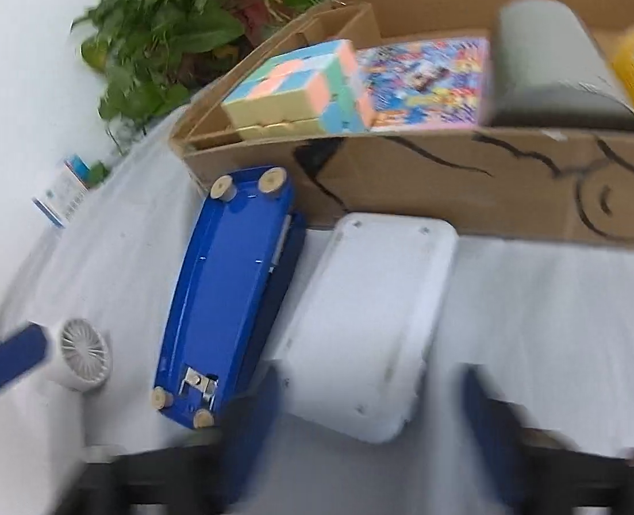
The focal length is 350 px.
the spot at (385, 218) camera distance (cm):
18
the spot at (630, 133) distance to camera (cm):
9
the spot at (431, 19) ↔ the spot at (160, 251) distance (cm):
42
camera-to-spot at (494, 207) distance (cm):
15
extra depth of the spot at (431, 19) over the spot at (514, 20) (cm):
20
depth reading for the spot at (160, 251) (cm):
30
